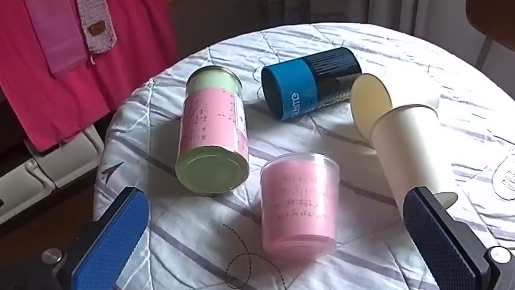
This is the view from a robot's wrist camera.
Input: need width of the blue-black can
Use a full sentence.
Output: The blue-black can has a width of 6 cm.
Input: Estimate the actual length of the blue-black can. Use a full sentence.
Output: The longest side of the blue-black can is approximately 12 cm.
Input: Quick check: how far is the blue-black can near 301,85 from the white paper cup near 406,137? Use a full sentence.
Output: The distance from the blue-black can near 301,85 to the white paper cup near 406,137 is 13 cm.
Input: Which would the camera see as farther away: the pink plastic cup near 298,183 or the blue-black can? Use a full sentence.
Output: Between the pink plastic cup near 298,183 and the blue-black can, the one lying at greater depth is the blue-black can.
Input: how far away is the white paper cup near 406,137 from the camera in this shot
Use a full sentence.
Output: From the viewpoint of this photo, the white paper cup near 406,137 is 24 cm away.
